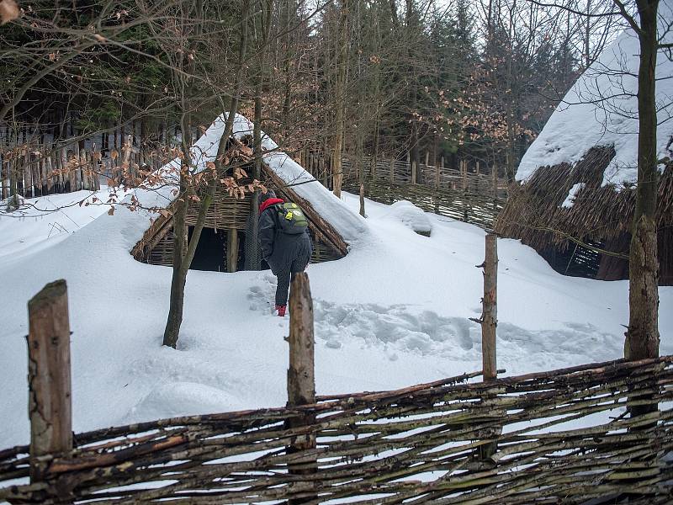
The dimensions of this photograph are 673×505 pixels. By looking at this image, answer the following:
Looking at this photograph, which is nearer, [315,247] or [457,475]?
[457,475]

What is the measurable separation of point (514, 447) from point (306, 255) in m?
3.65

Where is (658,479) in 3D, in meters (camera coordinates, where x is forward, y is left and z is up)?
(3.51, -2.06, -1.45)

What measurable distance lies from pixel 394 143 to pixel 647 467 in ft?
63.4

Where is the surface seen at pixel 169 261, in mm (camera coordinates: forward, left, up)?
(7016, 2130, -113)

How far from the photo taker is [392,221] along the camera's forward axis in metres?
9.83

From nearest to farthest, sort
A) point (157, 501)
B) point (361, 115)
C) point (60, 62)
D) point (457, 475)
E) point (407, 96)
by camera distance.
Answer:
1. point (157, 501)
2. point (457, 475)
3. point (60, 62)
4. point (361, 115)
5. point (407, 96)

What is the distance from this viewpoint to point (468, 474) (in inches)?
118

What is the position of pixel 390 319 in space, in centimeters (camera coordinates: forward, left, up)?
(609, -60, -74)

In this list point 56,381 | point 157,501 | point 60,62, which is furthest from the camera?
point 60,62

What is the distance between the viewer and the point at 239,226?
24.5 ft

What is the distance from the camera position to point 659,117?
27.6ft

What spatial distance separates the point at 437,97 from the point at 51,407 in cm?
2449

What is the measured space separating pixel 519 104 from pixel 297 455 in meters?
18.9

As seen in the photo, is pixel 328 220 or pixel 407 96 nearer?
pixel 328 220

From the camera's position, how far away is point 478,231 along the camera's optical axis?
12922 mm

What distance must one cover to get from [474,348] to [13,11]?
4.97 meters

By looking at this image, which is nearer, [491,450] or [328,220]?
[491,450]

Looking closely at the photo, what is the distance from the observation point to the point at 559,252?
916 cm

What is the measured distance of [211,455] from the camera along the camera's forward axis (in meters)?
2.41

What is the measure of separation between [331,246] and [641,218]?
4.38 m

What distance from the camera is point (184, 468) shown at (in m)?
2.40

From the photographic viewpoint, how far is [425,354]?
555 centimetres
